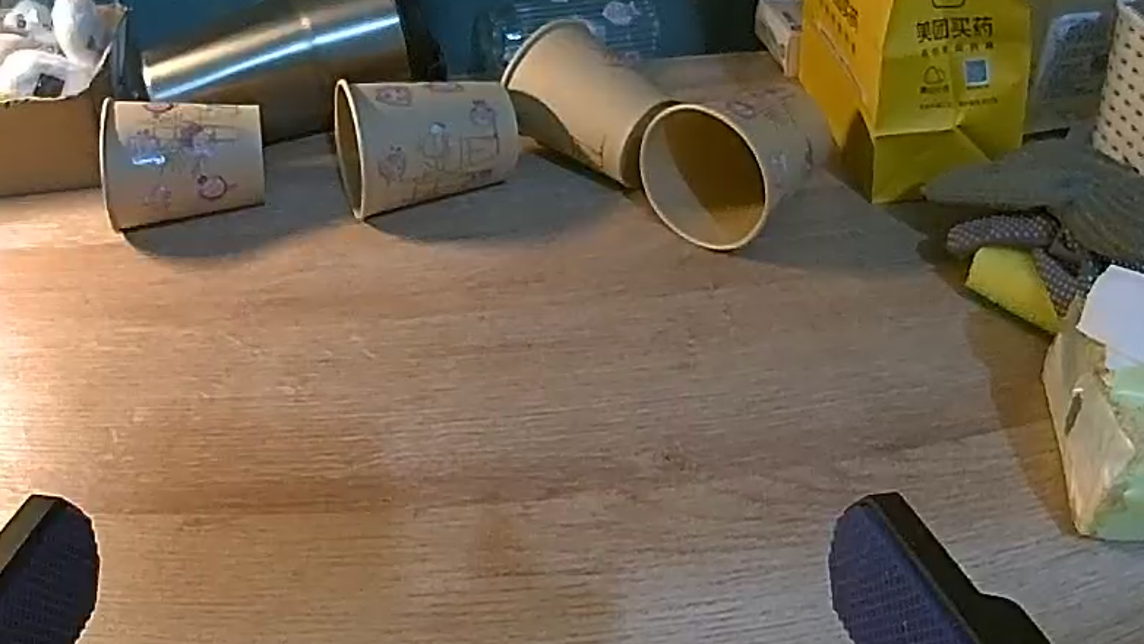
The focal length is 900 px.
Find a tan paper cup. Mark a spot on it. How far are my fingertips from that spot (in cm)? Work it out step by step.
Where the fingertips would meet: pixel (477, 488), depth ≈ 12.9 cm
Tan paper cup: pixel (405, 142), depth ≈ 43.4 cm
Ahead = object depth - fingertip depth = 43.4 - 12.9 = 30.5 cm
Right of the fingertips ≈ -3.2 cm
Down from the fingertips ≈ -8.4 cm
Total distance = √(ahead² + right² + down²) = √(30.5² + (-3.2)² + (-8.4)²) = 31.8 cm
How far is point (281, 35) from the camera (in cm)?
49.9
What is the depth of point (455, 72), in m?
0.582
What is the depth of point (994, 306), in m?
0.370
